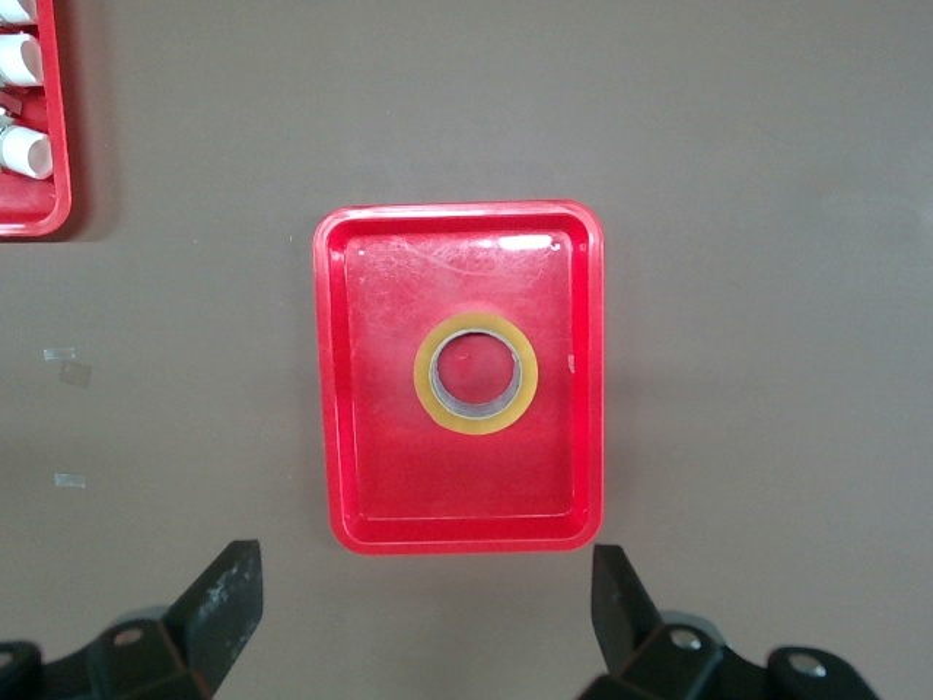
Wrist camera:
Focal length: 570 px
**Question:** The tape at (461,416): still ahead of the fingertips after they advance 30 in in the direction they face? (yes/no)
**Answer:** No.

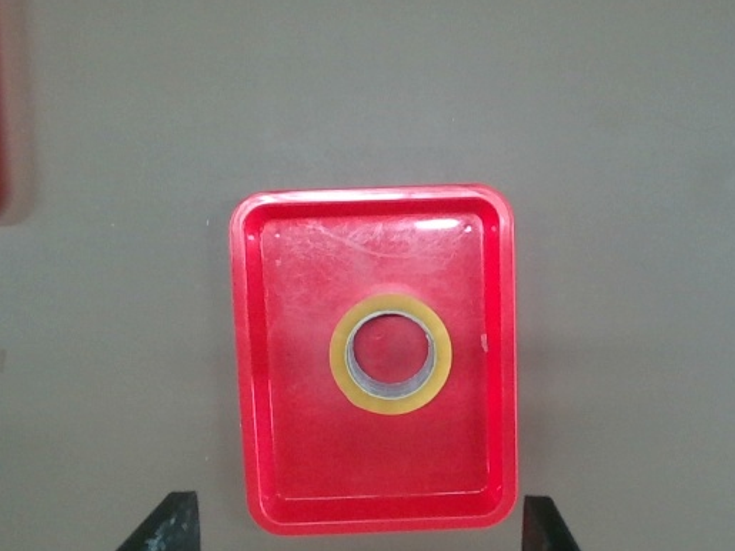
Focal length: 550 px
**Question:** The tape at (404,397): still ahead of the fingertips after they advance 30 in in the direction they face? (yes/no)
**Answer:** No.

